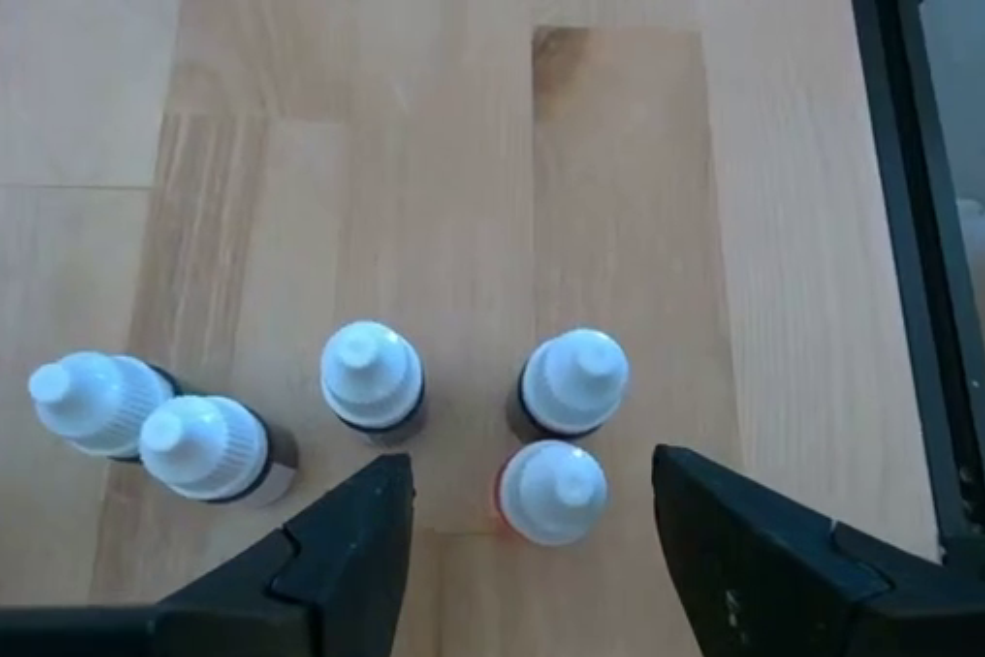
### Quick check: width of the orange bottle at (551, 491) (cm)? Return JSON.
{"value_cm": 1.7}

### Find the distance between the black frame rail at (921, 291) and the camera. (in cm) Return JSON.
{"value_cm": 15.5}

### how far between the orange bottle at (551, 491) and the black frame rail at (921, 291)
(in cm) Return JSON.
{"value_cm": 12.1}

